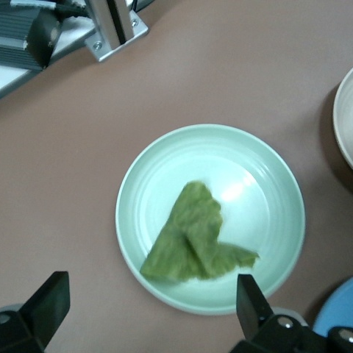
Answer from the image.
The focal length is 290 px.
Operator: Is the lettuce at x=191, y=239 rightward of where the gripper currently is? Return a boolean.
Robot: True
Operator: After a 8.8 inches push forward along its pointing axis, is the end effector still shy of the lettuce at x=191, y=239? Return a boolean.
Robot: False
